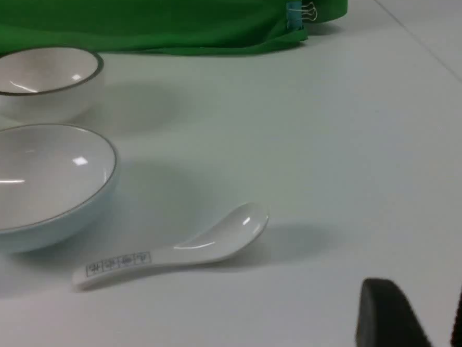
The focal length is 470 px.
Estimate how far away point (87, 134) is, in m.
0.368
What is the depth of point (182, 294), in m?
0.298
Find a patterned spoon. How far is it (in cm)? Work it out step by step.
Location: (172, 253)
Endpoints: (79, 291), (268, 218)
Span in the image = sqrt((268 - 79)**2 + (291 - 218)**2) = 203 px
Actual span ~ 12.9 cm
Distance from the camera = focal length * actual span / span in the image = 470 * 12.9 / 203 = 29.9 cm
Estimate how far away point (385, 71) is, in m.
0.587
